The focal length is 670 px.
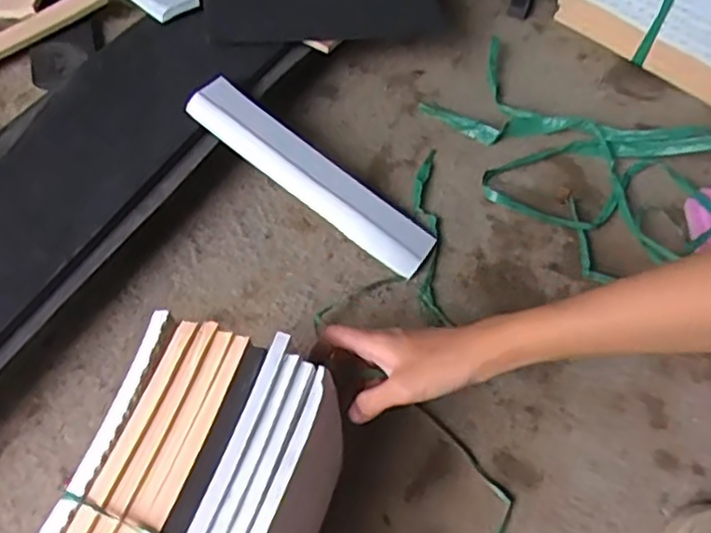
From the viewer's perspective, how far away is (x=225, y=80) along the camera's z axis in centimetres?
69.6

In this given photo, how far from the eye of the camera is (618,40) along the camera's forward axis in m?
0.958

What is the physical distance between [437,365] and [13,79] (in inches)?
24.92

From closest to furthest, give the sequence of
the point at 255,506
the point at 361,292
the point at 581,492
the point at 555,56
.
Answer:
the point at 255,506
the point at 581,492
the point at 361,292
the point at 555,56

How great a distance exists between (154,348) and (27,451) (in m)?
0.193

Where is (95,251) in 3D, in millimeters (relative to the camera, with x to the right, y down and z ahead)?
(-231, -14, 587)

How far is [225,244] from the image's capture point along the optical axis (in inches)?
26.58

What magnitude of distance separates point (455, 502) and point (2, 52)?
71.0 cm

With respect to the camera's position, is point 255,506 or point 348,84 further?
point 348,84

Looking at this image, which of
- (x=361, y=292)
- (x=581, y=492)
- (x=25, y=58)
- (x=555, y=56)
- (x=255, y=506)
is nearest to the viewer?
(x=255, y=506)

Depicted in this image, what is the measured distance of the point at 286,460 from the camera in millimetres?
396

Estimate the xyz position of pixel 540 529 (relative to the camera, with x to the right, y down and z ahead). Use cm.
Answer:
(14.8, 21.2, 55.0)

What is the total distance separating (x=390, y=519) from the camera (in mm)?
540

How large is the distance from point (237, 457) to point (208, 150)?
0.369 m

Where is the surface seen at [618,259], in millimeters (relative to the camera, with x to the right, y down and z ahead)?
(276, -7, 723)

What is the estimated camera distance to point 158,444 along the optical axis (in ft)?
1.325

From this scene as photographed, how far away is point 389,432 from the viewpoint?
0.577 meters

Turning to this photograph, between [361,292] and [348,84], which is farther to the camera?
[348,84]

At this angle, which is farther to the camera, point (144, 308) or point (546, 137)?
point (546, 137)

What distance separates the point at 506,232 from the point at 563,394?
7.49 inches

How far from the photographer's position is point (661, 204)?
0.774 metres

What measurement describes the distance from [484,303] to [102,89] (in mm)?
449

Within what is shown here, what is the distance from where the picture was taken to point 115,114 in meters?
0.679
